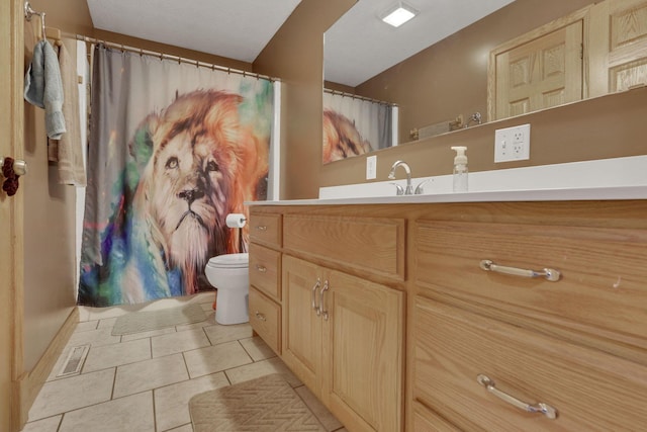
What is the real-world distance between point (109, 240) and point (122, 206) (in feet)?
0.82

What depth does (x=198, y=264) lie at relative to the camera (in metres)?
2.54

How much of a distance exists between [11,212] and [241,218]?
1.49m

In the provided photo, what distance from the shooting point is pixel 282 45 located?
2.79m

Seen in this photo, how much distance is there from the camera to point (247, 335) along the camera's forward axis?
6.59 ft

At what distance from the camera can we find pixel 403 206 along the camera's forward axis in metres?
0.81

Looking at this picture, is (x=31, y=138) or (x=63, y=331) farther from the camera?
(x=63, y=331)

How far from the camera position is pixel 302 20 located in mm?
2445

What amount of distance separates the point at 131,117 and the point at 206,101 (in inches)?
22.2

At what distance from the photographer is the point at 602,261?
1.54 feet

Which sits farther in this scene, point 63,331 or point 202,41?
point 202,41

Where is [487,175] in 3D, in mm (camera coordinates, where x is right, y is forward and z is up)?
(630, 1198, 155)

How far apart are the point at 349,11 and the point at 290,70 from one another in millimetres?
862

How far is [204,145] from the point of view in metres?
2.53

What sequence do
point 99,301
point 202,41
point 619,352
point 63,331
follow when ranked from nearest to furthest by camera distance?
point 619,352, point 63,331, point 99,301, point 202,41

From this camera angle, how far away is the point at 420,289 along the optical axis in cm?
77

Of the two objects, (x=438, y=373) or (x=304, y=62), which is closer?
(x=438, y=373)

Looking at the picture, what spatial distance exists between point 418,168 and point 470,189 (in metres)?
0.29

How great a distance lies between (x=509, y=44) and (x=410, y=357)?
1.18m

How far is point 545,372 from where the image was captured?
1.76 ft

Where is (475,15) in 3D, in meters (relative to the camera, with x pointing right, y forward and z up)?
(0.62, 1.28, 0.82)

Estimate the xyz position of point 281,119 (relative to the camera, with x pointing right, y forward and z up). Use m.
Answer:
(-0.38, 2.85, 0.87)

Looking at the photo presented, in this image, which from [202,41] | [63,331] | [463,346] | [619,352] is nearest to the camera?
[619,352]
